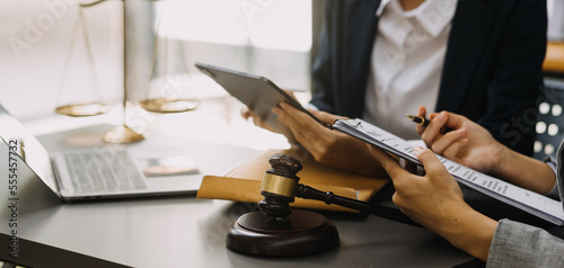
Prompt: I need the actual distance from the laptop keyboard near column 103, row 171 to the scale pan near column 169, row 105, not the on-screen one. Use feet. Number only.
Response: 0.7

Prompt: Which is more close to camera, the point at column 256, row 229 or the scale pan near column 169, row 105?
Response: point at column 256, row 229

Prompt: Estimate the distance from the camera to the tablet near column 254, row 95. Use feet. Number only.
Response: 4.2

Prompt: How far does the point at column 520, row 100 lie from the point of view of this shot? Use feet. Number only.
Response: 5.0

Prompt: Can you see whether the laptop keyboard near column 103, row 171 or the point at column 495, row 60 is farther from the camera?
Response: point at column 495, row 60

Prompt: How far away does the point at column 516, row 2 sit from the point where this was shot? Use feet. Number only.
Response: 5.1

